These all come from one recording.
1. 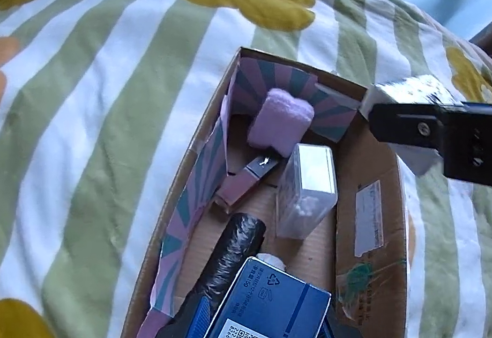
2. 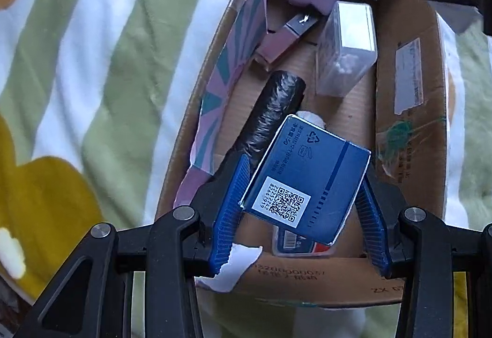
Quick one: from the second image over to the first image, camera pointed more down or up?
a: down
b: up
b

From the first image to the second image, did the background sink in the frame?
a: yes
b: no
b

